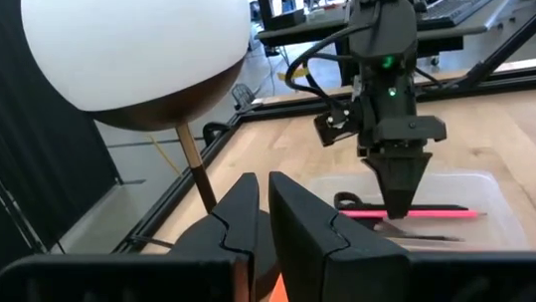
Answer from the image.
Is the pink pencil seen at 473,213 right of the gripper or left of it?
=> right
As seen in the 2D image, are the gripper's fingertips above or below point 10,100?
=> below
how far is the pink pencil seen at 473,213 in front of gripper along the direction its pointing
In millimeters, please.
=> 216
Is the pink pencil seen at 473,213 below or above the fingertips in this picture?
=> below
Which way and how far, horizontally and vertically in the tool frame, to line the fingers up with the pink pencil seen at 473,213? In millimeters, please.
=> 271 to the right, 166 down
